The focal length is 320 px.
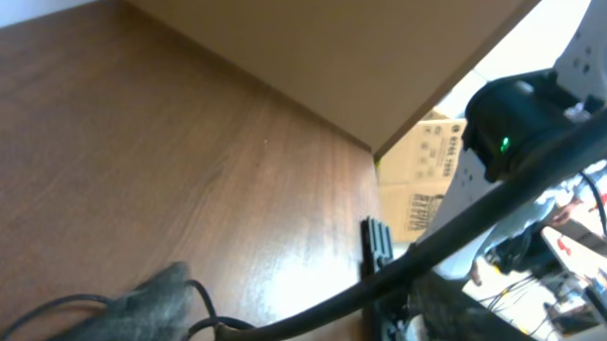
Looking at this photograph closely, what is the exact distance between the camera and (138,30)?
0.750 metres

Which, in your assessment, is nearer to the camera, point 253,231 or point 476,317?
point 476,317

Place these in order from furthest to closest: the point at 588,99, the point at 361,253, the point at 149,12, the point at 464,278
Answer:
the point at 149,12
the point at 361,253
the point at 464,278
the point at 588,99

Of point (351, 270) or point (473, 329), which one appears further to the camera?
point (351, 270)

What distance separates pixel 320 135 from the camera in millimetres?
872

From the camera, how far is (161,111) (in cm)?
60.5

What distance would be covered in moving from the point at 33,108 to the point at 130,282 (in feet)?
0.993

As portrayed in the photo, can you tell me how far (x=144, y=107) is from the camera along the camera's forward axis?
589 mm

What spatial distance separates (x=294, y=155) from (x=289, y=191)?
12.5cm

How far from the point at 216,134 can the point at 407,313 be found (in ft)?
1.550

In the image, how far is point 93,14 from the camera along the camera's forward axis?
0.700 m

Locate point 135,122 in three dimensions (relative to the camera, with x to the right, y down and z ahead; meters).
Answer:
(-0.288, -0.083, 0.553)

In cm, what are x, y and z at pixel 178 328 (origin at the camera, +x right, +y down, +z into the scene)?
(-3.3, 4.2, 8.6)

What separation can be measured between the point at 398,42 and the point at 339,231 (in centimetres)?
48.0

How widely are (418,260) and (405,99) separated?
0.837m

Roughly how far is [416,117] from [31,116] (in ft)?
2.705

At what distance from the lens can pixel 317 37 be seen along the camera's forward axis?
31.29 inches

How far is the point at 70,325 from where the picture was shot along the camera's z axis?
32.3cm

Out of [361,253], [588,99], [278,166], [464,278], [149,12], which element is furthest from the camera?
[149,12]

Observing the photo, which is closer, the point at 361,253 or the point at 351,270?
the point at 351,270

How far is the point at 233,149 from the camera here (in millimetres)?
640

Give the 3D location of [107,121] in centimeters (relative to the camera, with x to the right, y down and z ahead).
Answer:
(-31.7, -8.0, 52.2)

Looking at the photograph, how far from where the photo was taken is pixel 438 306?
78mm
